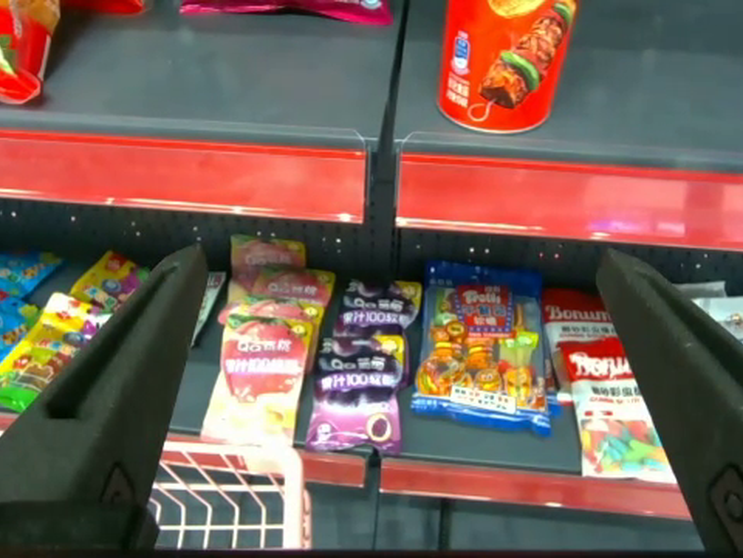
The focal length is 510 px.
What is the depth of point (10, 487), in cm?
6.6
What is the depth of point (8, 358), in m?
0.674
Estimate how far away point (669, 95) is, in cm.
31.8
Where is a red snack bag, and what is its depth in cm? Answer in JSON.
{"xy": [621, 442], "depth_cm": 57.9}
